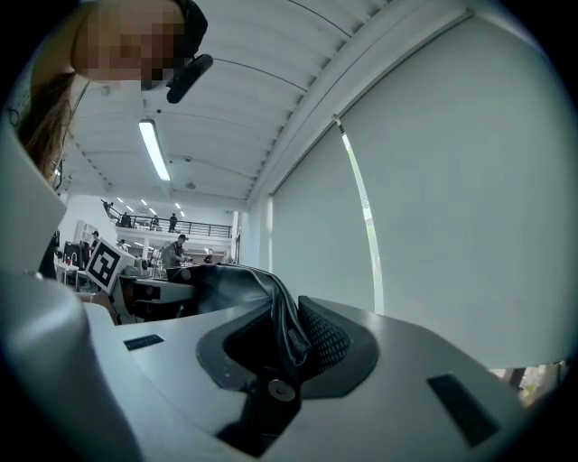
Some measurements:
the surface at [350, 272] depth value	3.0 feet
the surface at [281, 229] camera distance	6.5 feet
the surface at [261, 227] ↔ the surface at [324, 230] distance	4.5 feet
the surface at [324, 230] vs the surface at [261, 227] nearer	the surface at [324, 230]
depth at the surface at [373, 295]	2.4 feet
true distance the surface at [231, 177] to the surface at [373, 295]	9.1 feet
